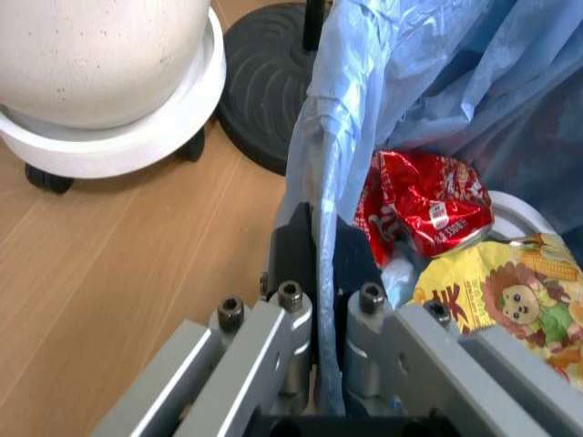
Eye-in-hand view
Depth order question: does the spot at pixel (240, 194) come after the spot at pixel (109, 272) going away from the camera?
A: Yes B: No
A: Yes
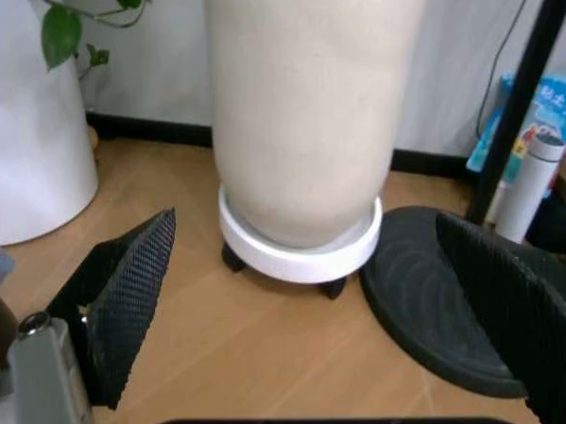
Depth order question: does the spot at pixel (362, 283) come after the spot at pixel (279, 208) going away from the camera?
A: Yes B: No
A: Yes
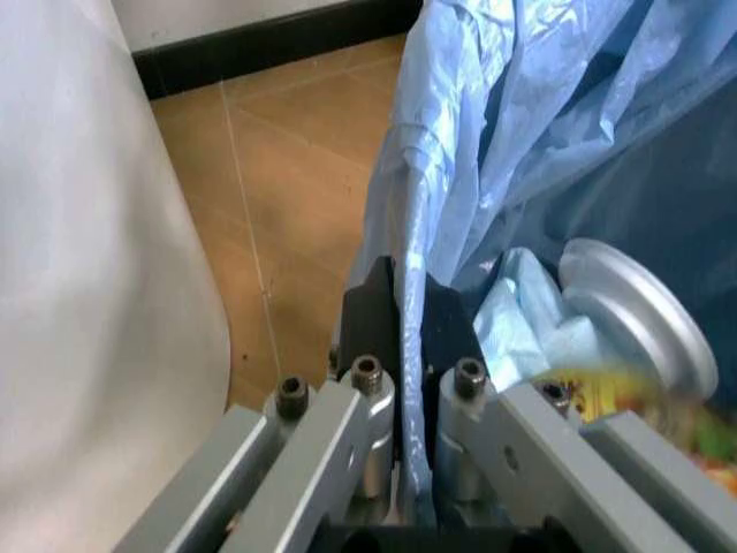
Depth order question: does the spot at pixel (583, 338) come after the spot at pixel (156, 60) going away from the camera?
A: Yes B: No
B: No
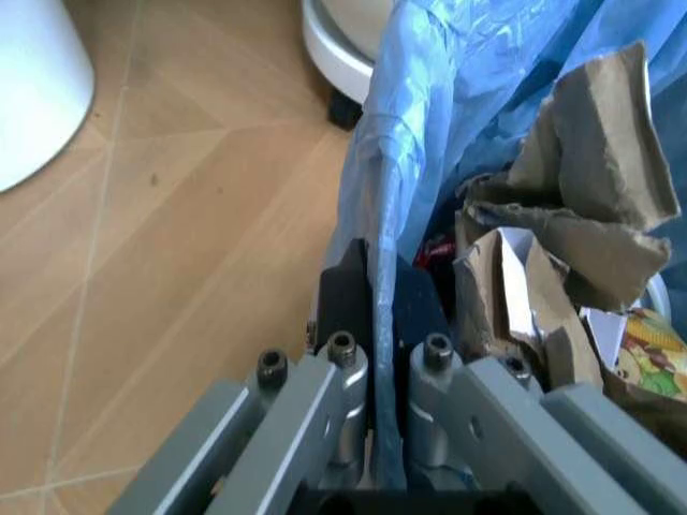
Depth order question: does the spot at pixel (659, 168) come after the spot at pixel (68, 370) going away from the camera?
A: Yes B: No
B: No
